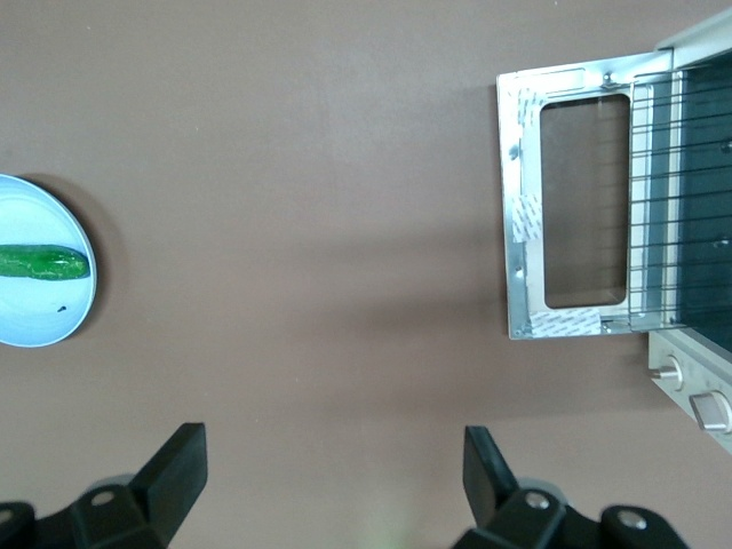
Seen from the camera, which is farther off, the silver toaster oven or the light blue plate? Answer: The light blue plate
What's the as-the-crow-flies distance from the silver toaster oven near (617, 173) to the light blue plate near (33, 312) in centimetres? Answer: Approx. 76.3 centimeters
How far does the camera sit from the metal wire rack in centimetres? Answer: Approx. 46.6 centimeters
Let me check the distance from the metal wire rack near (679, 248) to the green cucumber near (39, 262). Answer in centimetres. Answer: Approx. 75.2 centimeters
